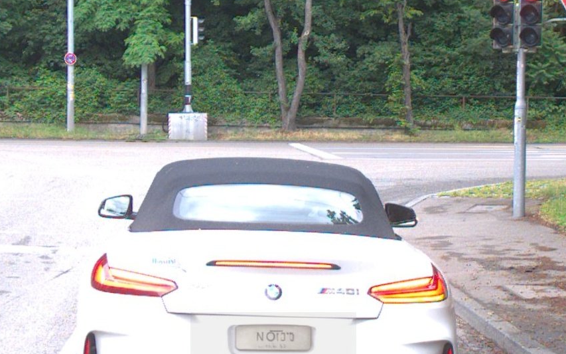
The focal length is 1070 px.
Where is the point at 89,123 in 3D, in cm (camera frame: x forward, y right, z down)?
(4028, -732, -193)

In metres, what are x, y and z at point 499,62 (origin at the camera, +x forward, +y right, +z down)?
(41.82, 8.39, -4.24)

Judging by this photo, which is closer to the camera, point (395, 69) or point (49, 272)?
point (49, 272)

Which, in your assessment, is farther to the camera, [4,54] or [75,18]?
[4,54]

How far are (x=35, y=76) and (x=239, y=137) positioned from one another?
9.78 m

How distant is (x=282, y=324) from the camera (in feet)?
15.2

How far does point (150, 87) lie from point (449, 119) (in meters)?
11.7

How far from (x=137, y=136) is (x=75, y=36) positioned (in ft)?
17.0

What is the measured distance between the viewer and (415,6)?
138 ft

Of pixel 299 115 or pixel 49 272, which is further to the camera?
pixel 299 115

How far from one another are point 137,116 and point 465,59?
504 inches

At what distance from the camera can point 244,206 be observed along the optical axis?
4941mm

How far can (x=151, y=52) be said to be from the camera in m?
38.7

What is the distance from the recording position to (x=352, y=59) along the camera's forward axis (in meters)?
42.9

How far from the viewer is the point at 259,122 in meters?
40.6

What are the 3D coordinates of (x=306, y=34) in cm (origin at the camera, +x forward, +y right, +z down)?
(3939, 89, -500)

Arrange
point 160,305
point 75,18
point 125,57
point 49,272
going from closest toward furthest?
point 160,305, point 49,272, point 75,18, point 125,57

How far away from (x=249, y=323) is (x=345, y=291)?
44cm

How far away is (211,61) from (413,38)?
962 centimetres

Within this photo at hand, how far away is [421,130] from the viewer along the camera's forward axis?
133 feet

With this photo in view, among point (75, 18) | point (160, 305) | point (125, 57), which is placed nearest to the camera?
point (160, 305)

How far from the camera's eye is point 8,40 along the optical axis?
42.7 meters

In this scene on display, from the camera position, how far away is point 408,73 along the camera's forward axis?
4014cm
